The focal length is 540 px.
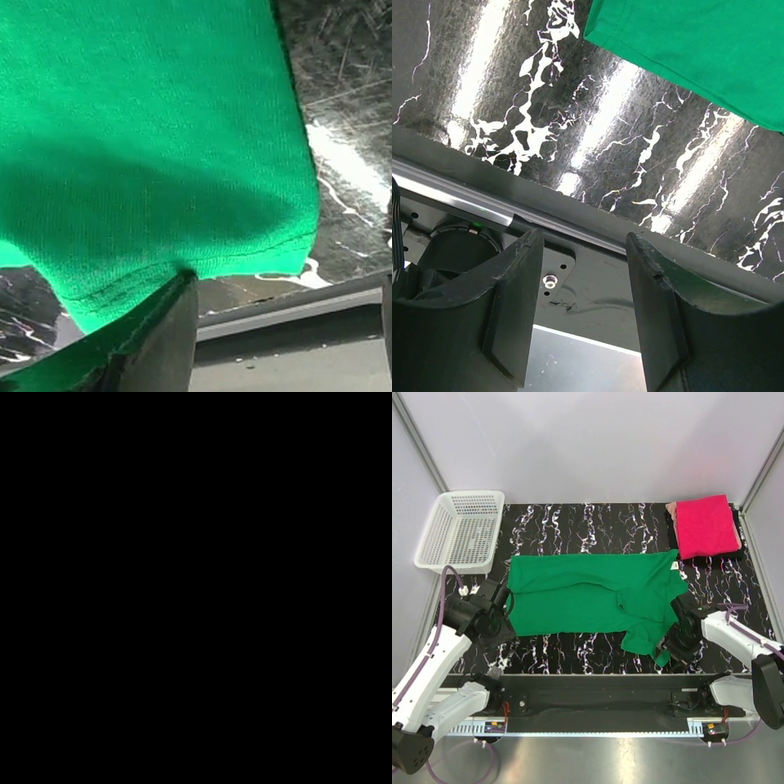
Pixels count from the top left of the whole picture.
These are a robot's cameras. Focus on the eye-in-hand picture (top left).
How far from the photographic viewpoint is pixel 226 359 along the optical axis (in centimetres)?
25.4

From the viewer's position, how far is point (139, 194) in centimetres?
13.3

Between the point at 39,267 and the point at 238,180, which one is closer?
the point at 238,180

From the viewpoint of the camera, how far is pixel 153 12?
0.296 feet

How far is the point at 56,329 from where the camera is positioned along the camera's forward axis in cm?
25.7

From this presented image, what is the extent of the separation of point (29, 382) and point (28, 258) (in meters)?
0.07

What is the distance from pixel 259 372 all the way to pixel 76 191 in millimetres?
160

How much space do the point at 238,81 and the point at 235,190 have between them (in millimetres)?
34

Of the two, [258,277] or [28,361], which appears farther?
[28,361]

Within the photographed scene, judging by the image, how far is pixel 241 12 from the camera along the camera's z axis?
0.285 ft

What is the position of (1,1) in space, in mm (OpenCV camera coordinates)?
(-31, -32, 96)

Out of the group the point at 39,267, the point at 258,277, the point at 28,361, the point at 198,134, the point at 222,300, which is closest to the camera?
the point at 198,134

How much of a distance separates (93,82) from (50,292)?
0.428ft

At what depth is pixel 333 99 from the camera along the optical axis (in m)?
0.10

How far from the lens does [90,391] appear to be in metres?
0.08

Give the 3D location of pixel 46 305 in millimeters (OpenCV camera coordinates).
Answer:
(-60, 45, 233)

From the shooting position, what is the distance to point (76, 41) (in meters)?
0.10
